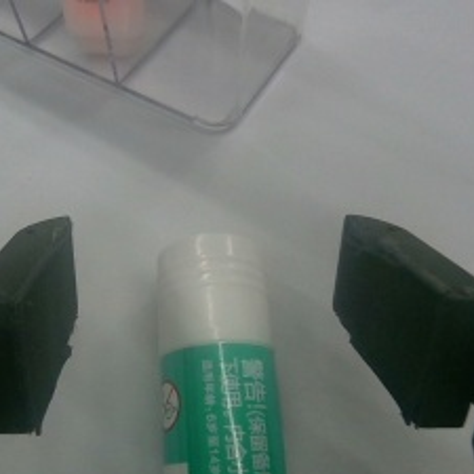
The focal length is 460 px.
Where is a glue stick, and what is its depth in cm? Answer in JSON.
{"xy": [226, 466], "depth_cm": 8.3}
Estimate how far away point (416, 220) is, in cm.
13.3
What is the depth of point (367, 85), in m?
0.157
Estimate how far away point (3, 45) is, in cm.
17.3
